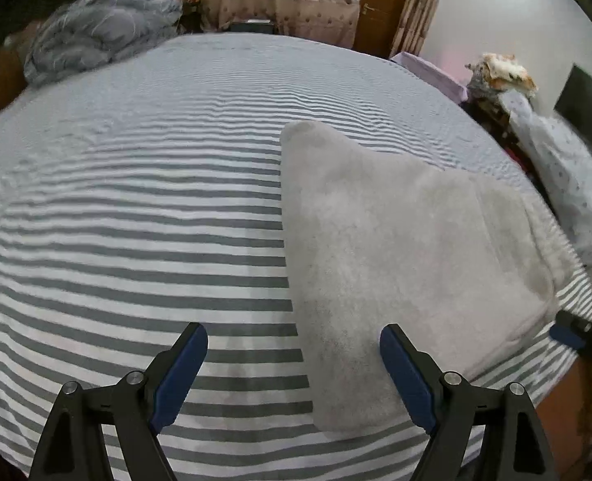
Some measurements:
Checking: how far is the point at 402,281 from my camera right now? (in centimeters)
Its depth is about 14.0 cm.
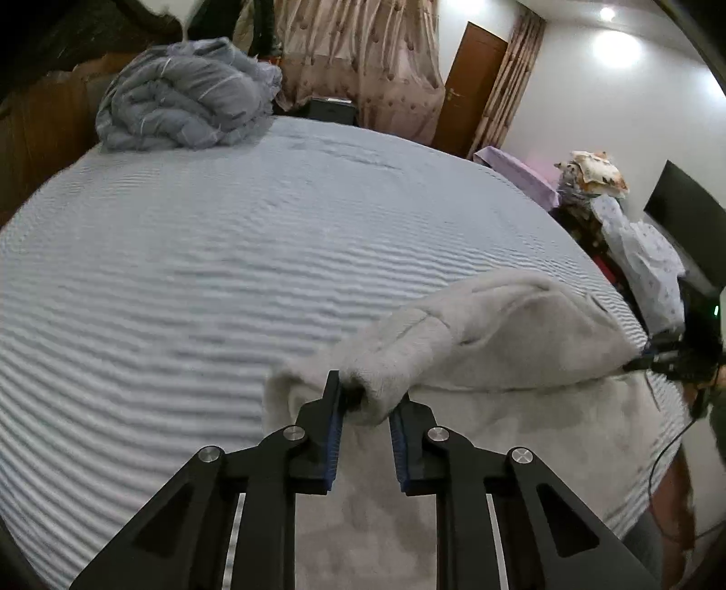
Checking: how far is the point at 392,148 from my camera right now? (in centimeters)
Its depth is about 92.8 cm.
